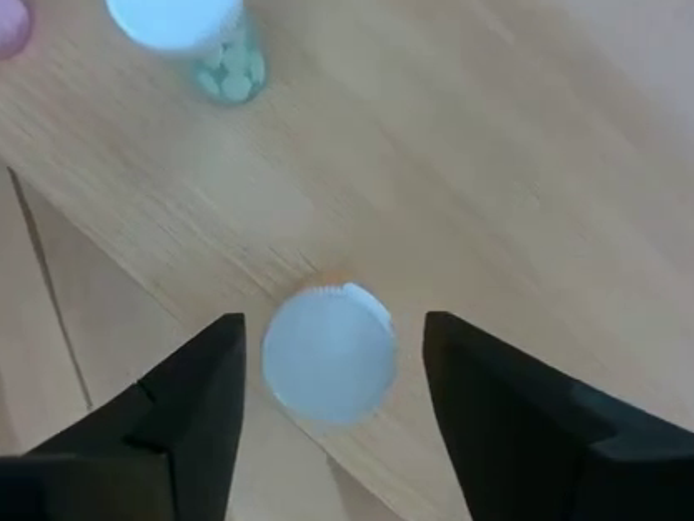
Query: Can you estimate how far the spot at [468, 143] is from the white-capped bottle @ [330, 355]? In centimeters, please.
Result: 8.8 cm.
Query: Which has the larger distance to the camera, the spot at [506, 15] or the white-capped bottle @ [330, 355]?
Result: The spot at [506, 15].
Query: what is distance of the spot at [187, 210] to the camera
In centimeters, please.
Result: 16.1 cm.
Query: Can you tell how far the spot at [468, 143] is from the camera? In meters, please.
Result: 0.162 m.
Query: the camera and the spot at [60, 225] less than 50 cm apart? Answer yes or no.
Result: Yes.
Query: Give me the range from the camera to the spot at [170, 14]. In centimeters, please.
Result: 9.9 cm.
